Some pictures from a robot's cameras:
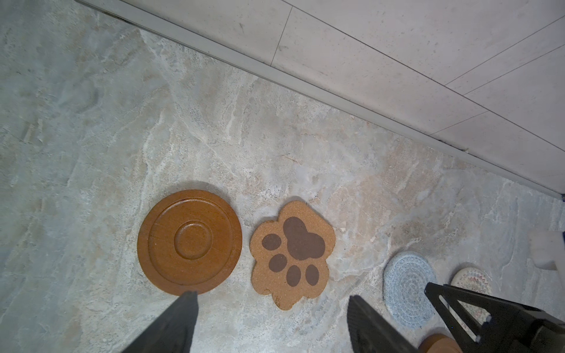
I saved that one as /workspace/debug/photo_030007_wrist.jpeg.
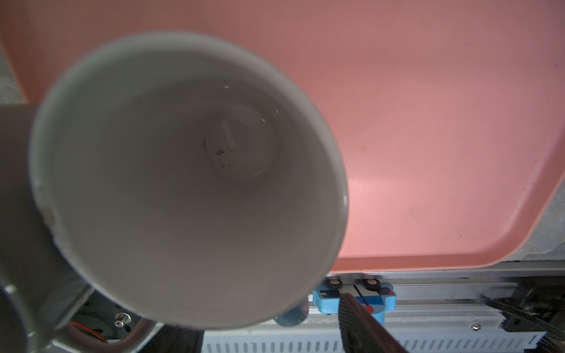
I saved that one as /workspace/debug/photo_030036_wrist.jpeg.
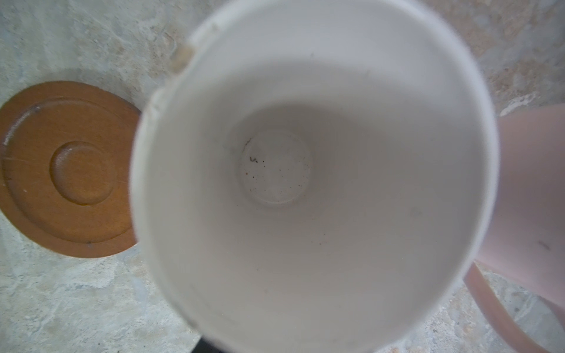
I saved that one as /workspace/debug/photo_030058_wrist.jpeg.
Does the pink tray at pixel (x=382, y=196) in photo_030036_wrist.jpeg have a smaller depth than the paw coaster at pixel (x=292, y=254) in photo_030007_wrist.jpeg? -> Yes.
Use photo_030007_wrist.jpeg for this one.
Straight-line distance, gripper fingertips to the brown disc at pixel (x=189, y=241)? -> Roughly 6.4 inches.
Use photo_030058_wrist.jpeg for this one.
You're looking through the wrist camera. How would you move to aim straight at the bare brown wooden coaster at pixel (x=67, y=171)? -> Left by 5.6 inches, up by 1.4 inches.
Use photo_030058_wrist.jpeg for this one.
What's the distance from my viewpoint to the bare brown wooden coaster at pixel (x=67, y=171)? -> Roughly 5.3 inches.
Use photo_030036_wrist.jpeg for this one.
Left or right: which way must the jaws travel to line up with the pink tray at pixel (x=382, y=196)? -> Right.
